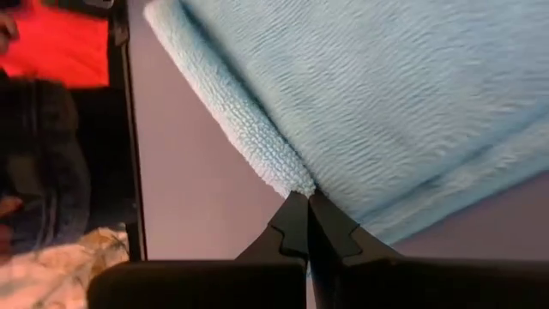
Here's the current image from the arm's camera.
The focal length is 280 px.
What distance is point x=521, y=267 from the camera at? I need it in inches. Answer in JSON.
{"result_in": 1.4}
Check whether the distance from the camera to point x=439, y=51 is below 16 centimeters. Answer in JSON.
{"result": true}
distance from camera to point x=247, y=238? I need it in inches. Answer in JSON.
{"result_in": 6.0}
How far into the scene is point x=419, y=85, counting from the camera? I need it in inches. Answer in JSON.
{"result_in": 3.6}
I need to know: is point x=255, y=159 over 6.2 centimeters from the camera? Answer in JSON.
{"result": true}
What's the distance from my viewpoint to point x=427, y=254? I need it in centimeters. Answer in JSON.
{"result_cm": 9.6}
